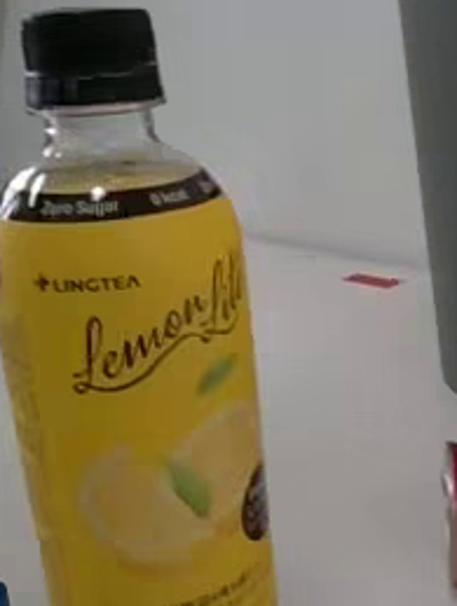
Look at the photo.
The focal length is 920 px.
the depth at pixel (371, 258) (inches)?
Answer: 29.6 in from the camera.
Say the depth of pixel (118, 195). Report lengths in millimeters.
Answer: Its depth is about 209 mm.
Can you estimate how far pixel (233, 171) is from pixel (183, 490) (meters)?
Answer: It comes to 0.617 m.
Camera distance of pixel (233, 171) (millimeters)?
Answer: Around 823 mm.
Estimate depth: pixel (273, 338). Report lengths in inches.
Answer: About 23.6 in.
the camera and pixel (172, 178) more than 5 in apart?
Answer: yes
